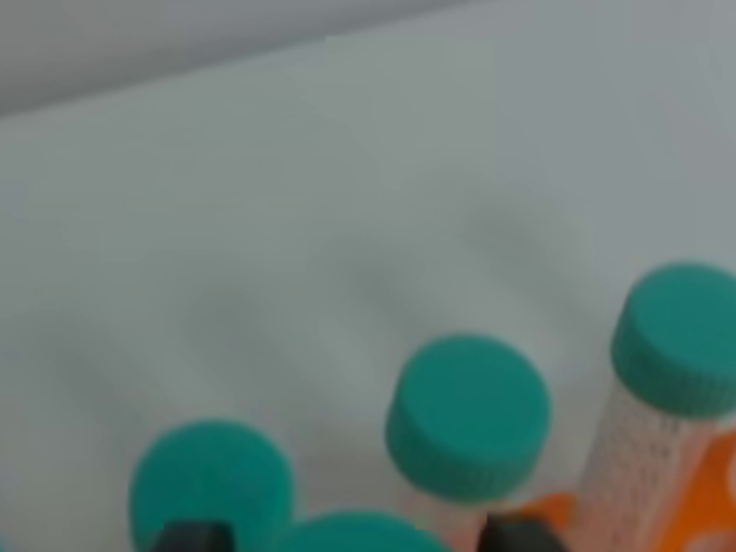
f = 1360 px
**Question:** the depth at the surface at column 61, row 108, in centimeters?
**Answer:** roughly 38.6 cm

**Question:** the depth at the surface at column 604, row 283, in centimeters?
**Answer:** roughly 35.3 cm

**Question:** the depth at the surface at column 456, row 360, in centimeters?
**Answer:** roughly 18.6 cm

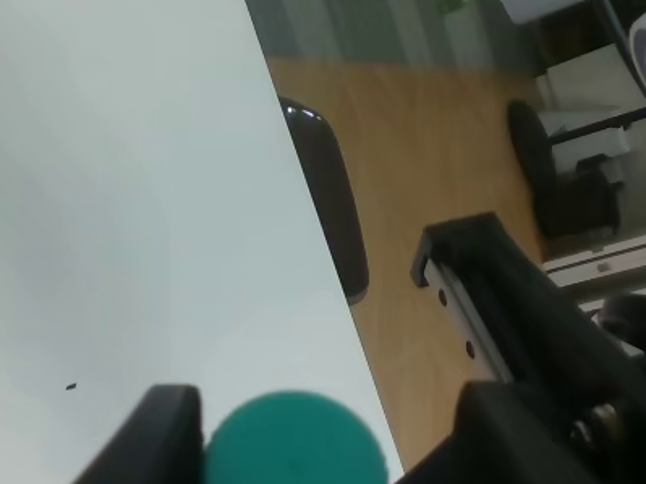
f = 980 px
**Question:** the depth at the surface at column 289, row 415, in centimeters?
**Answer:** roughly 10.9 cm

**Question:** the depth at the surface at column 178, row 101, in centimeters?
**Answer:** roughly 51.3 cm

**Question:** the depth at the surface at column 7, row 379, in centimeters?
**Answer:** roughly 37.1 cm

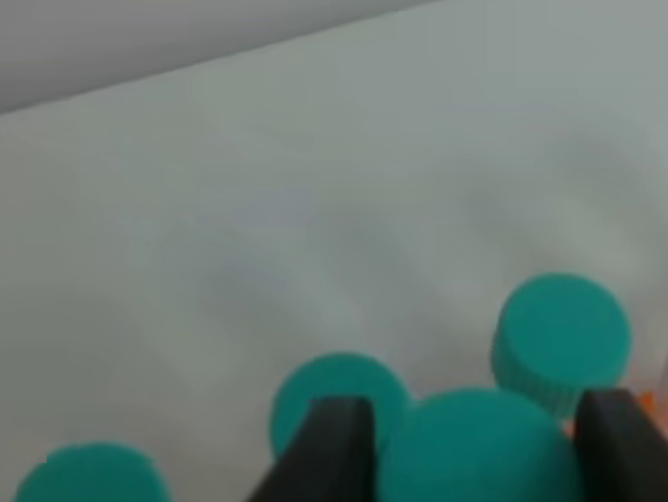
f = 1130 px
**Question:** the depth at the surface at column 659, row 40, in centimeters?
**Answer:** roughly 38.8 cm

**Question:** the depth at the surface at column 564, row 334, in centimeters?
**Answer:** roughly 17.3 cm

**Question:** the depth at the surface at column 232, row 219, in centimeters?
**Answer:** roughly 33.9 cm

